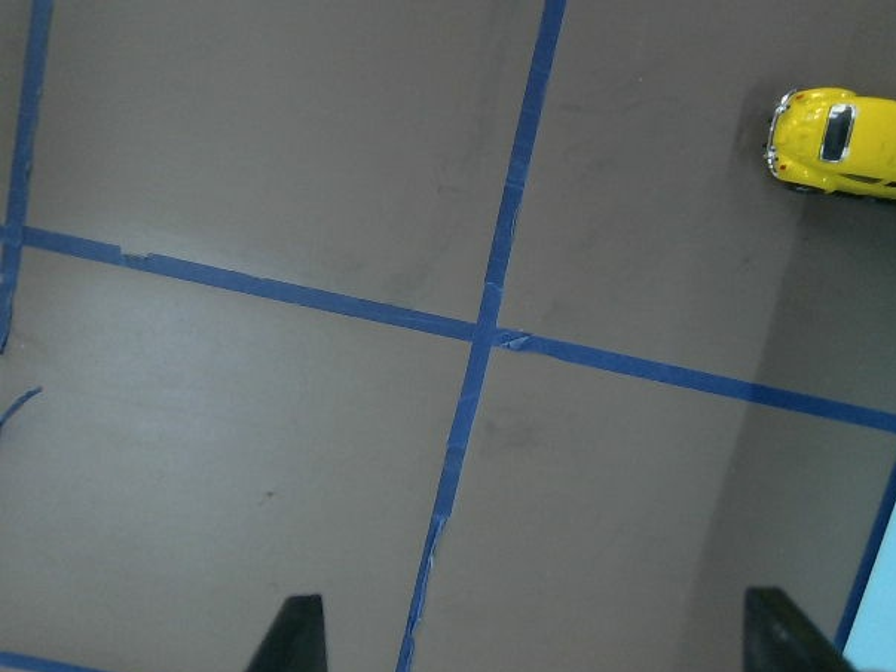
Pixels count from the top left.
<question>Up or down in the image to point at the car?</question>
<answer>up</answer>
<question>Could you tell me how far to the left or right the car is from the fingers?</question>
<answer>15.3 cm to the right</answer>
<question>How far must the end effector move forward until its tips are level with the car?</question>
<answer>16.9 cm</answer>
